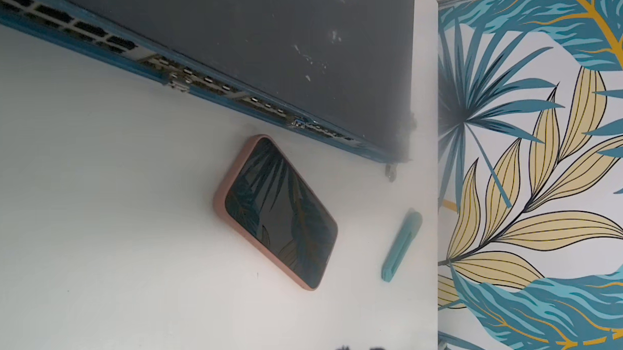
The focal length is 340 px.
What's the actual width across the phone?
1. 5.9 in
2. 2.9 in
2
distance from camera to the phone?
1. 11.1 in
2. 23.7 in
1
